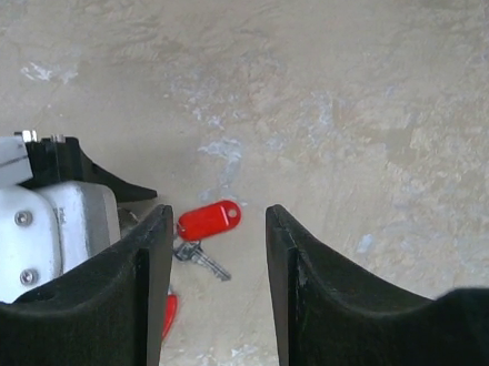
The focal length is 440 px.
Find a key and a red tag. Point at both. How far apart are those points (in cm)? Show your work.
Key: pixel (188, 251), depth ≈ 32.6 cm
Red tag: pixel (212, 219), depth ≈ 32.5 cm
Offset in the image plane ≈ 3.0 cm
Depth offset = 32.6 − 32.5 = 0.1 cm
Straight-line distance = √(offset in the image plane² + depth offset²) = √(3.0² + 0.1²) = 3.0 cm
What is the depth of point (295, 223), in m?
0.125
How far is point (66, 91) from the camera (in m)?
0.340
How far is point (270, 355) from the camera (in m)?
0.318
